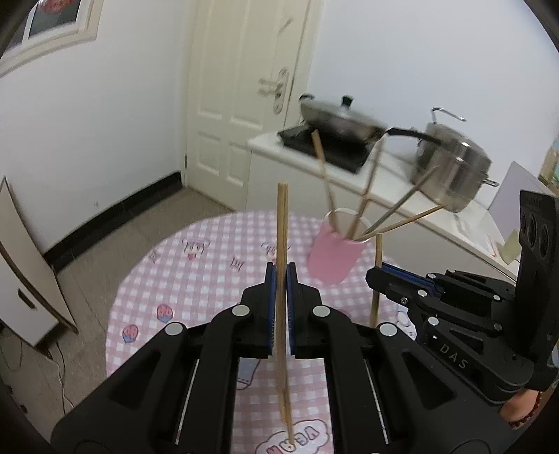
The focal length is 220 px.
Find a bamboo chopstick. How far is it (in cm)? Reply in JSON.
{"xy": [398, 204], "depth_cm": 28.0}
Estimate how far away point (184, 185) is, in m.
1.75
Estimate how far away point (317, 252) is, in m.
0.35
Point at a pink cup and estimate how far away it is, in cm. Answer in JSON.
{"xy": [332, 256], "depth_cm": 32.6}
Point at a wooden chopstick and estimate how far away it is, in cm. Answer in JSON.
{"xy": [348, 237], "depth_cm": 29.9}
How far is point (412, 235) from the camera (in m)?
0.52
